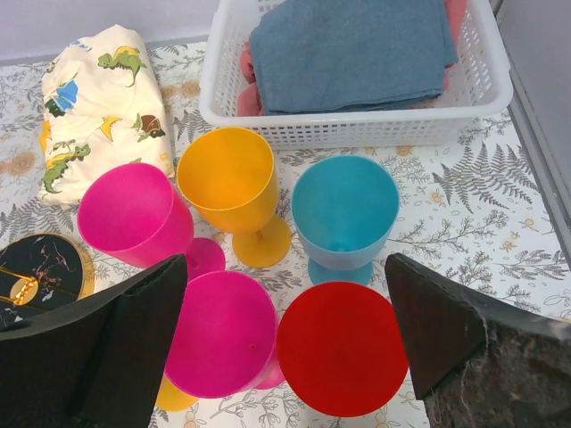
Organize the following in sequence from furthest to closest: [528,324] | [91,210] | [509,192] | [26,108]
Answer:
[26,108] → [509,192] → [91,210] → [528,324]

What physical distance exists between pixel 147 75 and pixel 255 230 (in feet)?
1.165

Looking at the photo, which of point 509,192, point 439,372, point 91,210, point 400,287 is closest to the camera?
point 439,372

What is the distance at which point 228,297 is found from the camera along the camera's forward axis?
0.929 feet

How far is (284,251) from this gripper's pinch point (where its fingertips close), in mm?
277

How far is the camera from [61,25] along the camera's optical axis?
620 mm

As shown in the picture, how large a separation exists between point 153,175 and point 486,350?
292 mm

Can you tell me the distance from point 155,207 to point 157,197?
13 millimetres

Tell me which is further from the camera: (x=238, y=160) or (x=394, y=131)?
(x=394, y=131)

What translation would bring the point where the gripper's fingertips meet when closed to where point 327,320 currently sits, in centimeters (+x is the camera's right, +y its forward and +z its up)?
(2.8, 9.5, -5.3)

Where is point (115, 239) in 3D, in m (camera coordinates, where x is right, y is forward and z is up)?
(-0.156, 0.313, -0.019)

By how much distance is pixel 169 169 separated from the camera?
47.7 cm

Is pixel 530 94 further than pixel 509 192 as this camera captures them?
Yes

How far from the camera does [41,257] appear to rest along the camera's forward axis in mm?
438

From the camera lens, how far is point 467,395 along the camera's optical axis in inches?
3.31

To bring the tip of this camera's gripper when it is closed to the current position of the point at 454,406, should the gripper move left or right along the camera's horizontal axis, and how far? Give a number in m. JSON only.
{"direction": "right", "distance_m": 0.044}

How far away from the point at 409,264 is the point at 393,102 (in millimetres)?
386

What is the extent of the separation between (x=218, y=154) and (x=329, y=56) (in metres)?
0.240

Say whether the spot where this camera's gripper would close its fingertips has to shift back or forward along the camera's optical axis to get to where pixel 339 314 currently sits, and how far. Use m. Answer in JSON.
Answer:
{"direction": "forward", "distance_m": 0.096}

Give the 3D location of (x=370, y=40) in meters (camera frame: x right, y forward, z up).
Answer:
(0.105, 0.444, 0.228)

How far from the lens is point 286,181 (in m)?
0.470

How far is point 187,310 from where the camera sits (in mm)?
259

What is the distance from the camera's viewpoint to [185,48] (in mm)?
614

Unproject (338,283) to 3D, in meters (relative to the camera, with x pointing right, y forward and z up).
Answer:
(0.034, 0.237, -0.045)

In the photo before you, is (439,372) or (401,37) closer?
(439,372)

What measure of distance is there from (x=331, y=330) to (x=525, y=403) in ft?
0.603

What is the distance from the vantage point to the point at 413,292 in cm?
12.0
